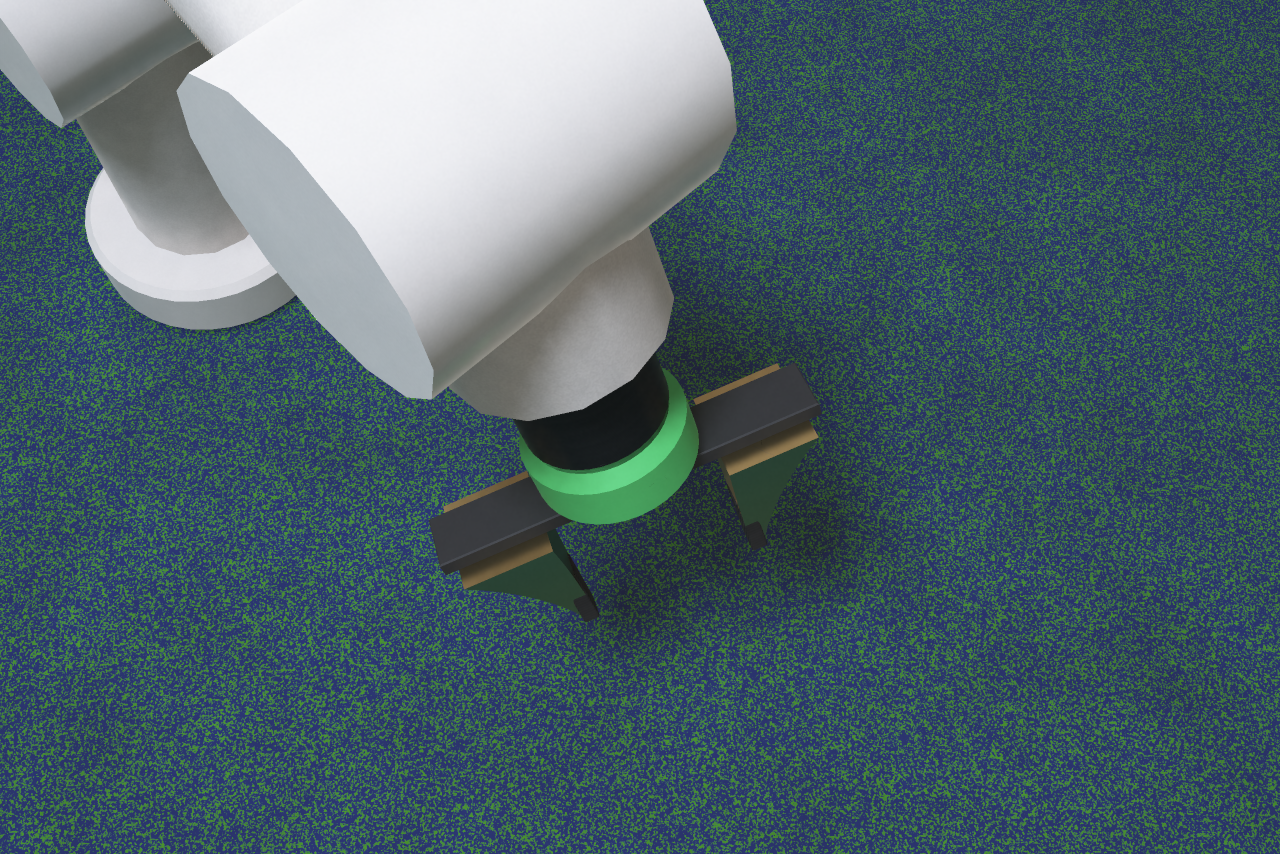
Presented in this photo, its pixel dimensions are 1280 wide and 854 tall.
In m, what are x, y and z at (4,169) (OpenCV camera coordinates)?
(-0.351, -0.142, 0.700)

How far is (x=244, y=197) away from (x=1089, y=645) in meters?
0.45

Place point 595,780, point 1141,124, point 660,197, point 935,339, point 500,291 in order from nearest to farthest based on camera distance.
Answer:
point 500,291, point 660,197, point 595,780, point 935,339, point 1141,124

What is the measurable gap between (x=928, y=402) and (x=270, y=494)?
333 millimetres

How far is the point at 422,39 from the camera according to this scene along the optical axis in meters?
0.27

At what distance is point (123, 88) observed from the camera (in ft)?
1.73

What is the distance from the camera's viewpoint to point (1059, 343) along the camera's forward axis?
66.9cm

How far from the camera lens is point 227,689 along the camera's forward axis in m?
0.57

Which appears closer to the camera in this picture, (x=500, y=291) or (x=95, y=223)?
(x=500, y=291)

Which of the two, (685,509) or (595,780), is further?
(685,509)

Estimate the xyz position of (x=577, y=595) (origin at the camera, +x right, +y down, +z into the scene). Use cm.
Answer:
(-2.2, 5.9, 44.6)

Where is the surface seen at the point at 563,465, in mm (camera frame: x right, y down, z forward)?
(-23, 12, 379)

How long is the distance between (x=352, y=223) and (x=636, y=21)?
0.08 metres

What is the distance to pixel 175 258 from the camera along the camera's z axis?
2.086ft

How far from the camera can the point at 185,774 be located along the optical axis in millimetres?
557

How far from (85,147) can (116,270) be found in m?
0.12

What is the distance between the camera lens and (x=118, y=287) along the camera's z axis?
0.65 m

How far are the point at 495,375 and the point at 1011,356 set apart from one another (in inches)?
16.02

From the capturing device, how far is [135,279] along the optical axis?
63.0 centimetres

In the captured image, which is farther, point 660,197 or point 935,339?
point 935,339

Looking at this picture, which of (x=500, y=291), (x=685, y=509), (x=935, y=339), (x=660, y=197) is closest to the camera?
(x=500, y=291)

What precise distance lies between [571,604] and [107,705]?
0.25 metres

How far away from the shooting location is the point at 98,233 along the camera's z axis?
0.64 m
